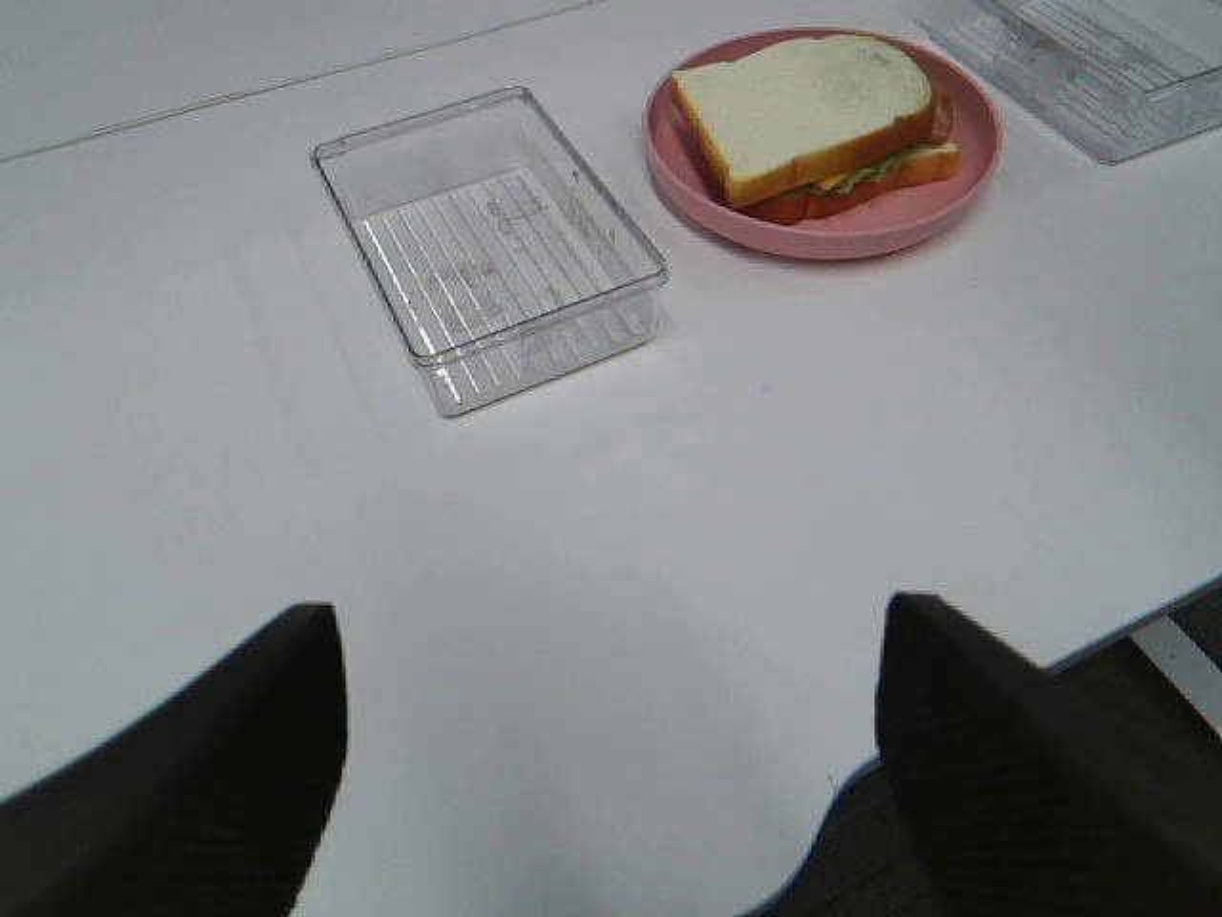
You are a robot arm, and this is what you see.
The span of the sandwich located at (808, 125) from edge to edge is 136 millimetres.
